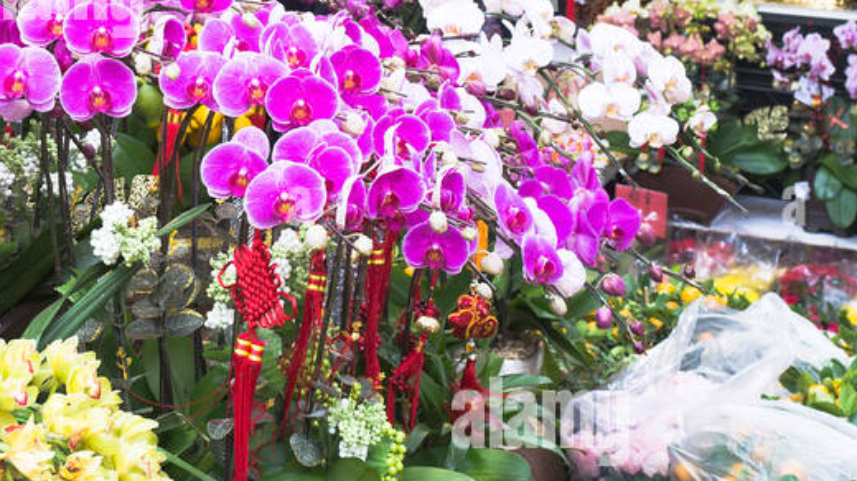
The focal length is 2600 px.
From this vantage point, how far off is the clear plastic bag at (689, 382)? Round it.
366 cm
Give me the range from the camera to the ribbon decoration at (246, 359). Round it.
318 cm
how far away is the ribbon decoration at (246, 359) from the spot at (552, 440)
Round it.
68 cm
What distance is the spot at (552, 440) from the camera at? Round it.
365 cm
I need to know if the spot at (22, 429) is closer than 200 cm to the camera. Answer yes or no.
no
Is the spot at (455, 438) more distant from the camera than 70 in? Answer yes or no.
yes
